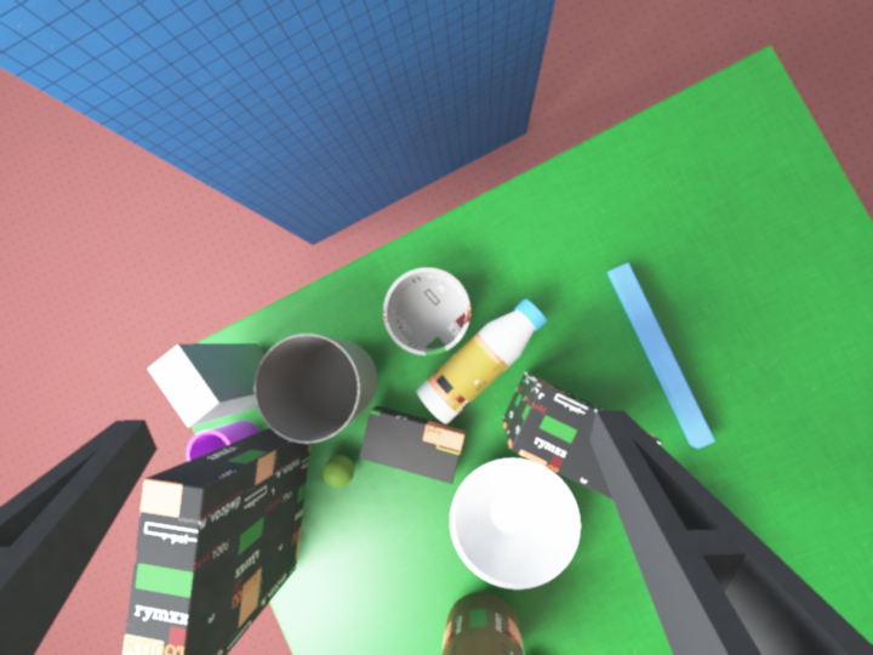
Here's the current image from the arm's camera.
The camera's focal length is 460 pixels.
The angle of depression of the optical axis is 84°.
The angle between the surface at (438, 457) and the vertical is 90°.
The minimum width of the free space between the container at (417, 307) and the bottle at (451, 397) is 0.7 cm.
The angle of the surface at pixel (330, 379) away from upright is 90°.
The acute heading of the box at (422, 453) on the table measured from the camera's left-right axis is 14°.
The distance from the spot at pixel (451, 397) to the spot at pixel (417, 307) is 10.3 cm.
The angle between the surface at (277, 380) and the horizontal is 87°.
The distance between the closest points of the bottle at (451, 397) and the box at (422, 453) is 0.5 cm.
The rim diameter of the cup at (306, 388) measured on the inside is 9.1 cm.
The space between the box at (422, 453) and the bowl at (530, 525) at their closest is 0.8 cm.
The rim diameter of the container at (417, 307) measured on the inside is 7.7 cm.
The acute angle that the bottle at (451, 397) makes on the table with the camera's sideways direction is 43°.
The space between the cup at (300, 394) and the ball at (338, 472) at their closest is 3.3 cm.
